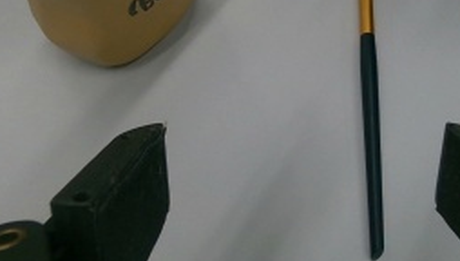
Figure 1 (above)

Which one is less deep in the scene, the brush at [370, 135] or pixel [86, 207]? pixel [86, 207]
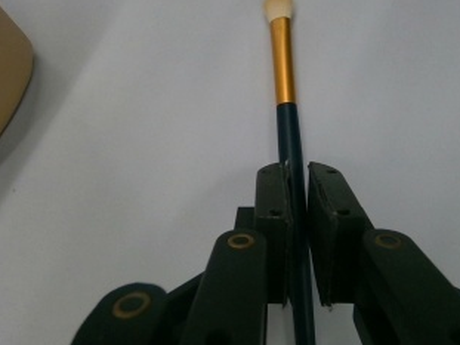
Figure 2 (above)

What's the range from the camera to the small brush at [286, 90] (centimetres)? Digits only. 11
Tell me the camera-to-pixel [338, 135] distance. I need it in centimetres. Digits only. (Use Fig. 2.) 11
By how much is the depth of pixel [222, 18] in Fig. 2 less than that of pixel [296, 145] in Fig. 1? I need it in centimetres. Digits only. 5
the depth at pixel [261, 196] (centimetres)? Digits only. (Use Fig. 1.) 17
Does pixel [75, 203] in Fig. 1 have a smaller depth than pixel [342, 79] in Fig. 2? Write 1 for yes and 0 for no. 1
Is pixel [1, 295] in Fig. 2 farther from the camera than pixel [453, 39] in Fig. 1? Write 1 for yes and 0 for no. 0
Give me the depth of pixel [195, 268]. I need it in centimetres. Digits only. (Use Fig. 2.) 11
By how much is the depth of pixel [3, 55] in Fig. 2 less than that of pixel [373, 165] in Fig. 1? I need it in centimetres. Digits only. 5
